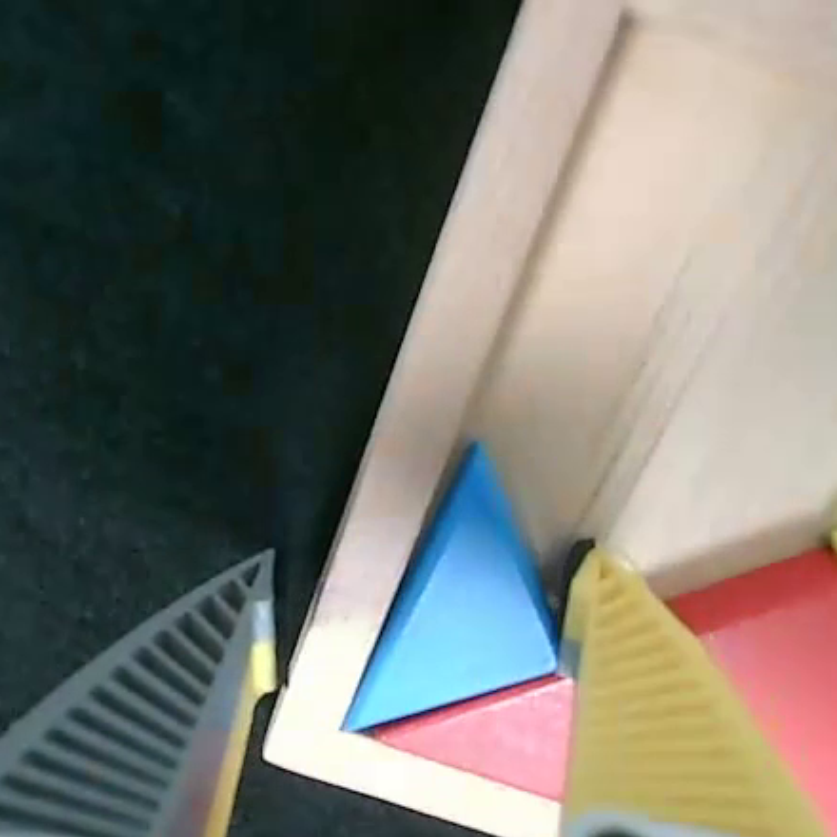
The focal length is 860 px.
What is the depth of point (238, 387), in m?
0.109
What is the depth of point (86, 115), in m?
0.097
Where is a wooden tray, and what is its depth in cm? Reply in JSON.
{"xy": [683, 314], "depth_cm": 10.1}
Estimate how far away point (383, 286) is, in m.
0.102
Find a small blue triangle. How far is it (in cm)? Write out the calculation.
Location: (468, 632)
Endpoints: (404, 583), (556, 646)
Apparent span = √((556 - 404)² + (646 - 583)²) = 165 px
Physical span ≈ 2.2 cm
Depth = focal length · physical span / apparent span = 860 · 2.2 / 165 = 11.5 cm
